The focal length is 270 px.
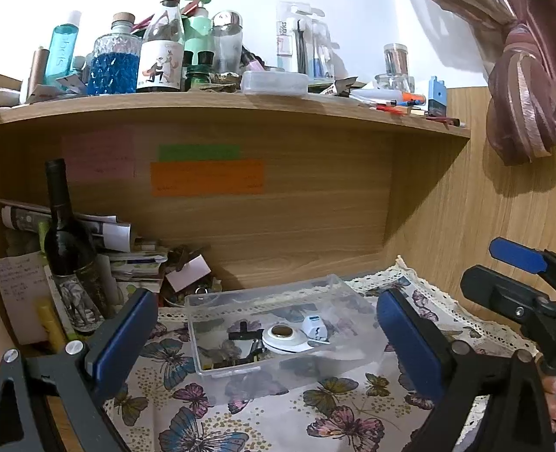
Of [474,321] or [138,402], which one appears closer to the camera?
[138,402]

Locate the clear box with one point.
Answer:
(224, 304)

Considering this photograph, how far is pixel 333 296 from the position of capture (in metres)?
0.460

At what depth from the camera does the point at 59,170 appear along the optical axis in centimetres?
22.2

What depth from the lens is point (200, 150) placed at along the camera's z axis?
1.427 feet

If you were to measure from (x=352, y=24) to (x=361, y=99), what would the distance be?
1.167 ft

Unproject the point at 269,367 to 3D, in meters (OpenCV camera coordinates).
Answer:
(-0.008, 0.156, 0.263)

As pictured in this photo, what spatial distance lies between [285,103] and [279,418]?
349 millimetres

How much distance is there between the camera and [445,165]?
43.3 centimetres

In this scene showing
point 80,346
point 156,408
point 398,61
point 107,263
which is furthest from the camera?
point 398,61

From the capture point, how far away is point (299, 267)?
1.887 feet

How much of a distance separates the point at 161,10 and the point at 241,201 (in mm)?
352

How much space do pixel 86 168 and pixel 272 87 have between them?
14.13 inches

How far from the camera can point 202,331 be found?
395 millimetres

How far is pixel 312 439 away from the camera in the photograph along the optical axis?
0.224 meters

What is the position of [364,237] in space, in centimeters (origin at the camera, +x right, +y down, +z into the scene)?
(20.8, 2.8, 61.5)

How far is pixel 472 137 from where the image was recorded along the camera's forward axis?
1.185 ft

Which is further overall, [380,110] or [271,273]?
[271,273]
